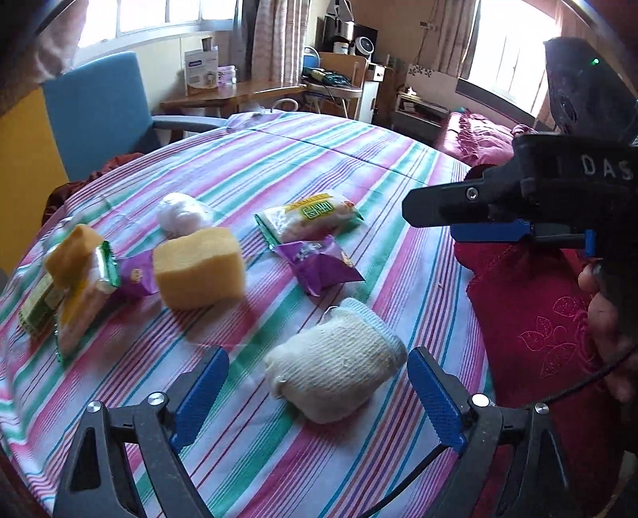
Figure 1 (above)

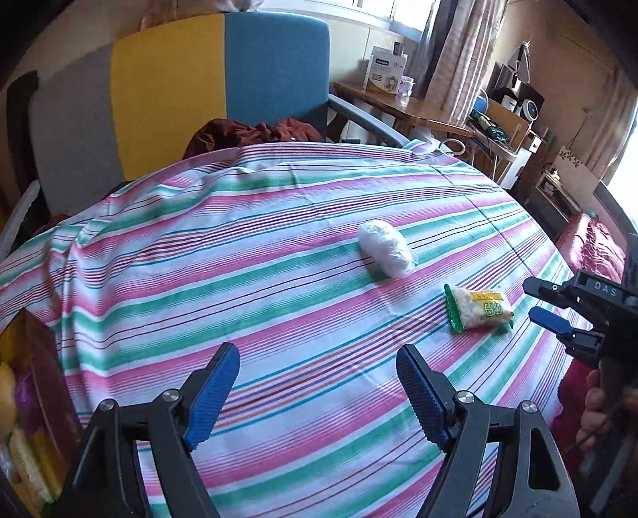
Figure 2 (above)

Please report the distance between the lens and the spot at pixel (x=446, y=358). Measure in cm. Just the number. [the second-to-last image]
16.6

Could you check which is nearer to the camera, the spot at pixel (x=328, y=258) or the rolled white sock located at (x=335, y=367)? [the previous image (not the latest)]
rolled white sock located at (x=335, y=367)

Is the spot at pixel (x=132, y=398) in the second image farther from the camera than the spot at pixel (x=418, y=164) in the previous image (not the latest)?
No

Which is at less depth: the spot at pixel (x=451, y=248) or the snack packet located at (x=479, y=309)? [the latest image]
snack packet located at (x=479, y=309)

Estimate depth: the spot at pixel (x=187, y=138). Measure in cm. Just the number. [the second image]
60.6

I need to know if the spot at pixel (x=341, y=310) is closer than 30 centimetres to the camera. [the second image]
Yes

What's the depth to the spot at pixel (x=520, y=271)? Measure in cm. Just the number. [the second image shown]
30.9

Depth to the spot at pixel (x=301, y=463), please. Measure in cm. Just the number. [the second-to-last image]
11.6

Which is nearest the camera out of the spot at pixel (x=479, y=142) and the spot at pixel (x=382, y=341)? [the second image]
spot at pixel (x=382, y=341)

